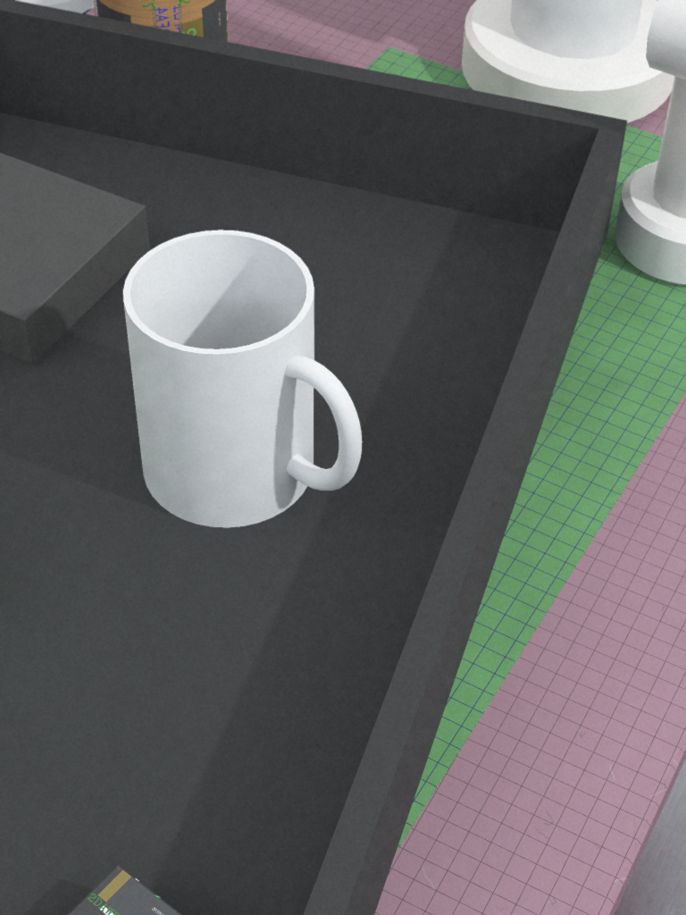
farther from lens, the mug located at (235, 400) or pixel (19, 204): Pixel (19, 204).
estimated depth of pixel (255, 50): 867mm.
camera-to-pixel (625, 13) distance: 928mm.
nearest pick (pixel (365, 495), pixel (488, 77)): Pixel (365, 495).
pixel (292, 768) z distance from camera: 631mm.
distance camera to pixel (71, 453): 751mm.
